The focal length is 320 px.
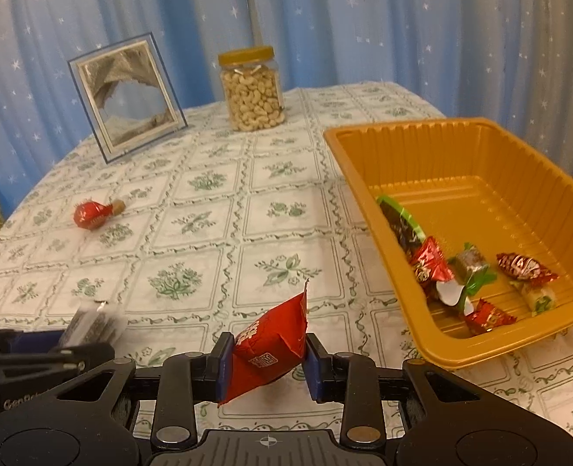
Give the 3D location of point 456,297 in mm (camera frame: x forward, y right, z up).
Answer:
(183, 108, -38)

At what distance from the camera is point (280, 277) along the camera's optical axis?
0.837 feet

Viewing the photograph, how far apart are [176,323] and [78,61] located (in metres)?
0.515

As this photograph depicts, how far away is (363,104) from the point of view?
1.864ft

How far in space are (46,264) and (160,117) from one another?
1.138 feet

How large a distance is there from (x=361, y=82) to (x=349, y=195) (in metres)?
0.526

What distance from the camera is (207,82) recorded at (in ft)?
2.519

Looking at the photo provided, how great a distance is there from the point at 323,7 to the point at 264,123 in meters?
0.434

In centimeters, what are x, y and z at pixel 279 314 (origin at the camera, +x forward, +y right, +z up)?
(13.2, -0.3, -3.4)

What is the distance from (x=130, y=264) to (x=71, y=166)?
448 mm

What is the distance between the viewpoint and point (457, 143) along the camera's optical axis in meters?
0.324

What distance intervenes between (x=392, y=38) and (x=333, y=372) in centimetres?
82.4

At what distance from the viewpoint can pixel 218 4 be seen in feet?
1.992

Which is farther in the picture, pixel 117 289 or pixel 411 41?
pixel 411 41

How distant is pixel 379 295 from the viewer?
0.227m

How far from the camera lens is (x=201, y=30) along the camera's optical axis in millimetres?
646

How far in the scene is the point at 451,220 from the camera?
283mm

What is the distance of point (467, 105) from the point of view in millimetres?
804

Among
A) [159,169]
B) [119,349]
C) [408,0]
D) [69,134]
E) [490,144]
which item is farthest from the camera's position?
[69,134]

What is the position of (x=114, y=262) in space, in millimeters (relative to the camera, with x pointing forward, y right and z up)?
(301, -176, -27)

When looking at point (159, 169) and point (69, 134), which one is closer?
point (159, 169)

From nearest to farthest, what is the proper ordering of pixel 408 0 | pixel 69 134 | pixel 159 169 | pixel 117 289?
1. pixel 117 289
2. pixel 159 169
3. pixel 408 0
4. pixel 69 134
